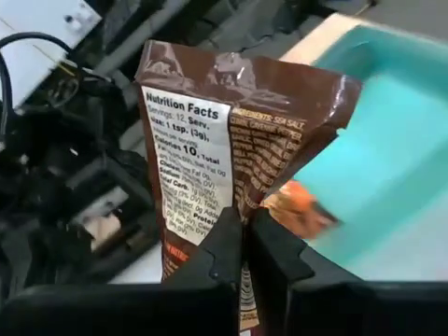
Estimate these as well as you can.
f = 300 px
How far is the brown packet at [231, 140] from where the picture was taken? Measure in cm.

Estimated at 9.3 cm.

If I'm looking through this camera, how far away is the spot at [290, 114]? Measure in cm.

Its depth is about 8.3 cm.

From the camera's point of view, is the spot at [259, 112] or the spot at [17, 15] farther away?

The spot at [17, 15] is further.

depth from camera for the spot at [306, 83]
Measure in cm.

Depth: 8.3 cm.

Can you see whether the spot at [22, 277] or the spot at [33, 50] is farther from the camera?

The spot at [33, 50] is further away.

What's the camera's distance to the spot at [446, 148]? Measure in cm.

It's 26.8 cm away.

